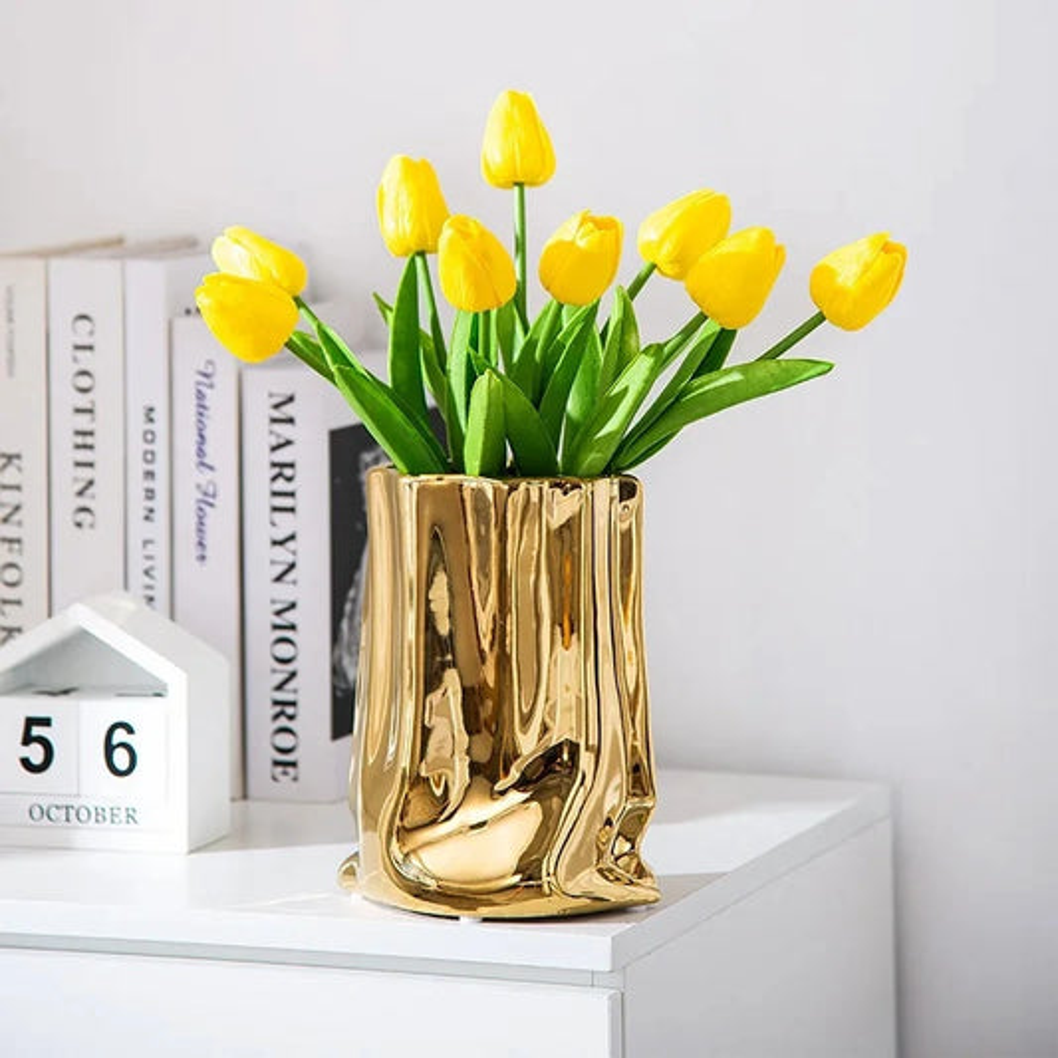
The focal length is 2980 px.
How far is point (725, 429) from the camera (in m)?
1.708
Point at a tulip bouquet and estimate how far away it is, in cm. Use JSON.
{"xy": [560, 348], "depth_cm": 138.7}
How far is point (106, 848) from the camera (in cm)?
152.3
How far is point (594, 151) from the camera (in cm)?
172.1
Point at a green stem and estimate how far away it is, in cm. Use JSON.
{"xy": [521, 251], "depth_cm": 140.5}
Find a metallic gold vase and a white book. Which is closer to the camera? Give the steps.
Metallic gold vase: at (501, 699), depth: about 135.1 cm
White book: at (207, 503), depth: about 166.1 cm
Comparison: 135.1 < 166.1
Closer to the camera: metallic gold vase
